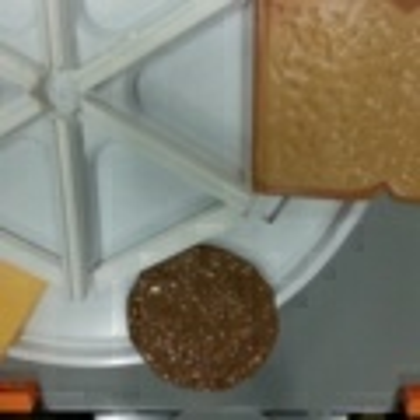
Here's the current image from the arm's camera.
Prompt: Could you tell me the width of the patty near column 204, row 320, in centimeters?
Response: Something like 7.0 centimeters.

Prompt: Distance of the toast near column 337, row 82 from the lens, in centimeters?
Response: Close to 20.1 centimeters.

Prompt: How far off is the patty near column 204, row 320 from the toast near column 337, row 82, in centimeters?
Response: Estimated: 12.4 centimeters.

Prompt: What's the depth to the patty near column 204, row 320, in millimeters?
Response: It's 254 millimeters away.

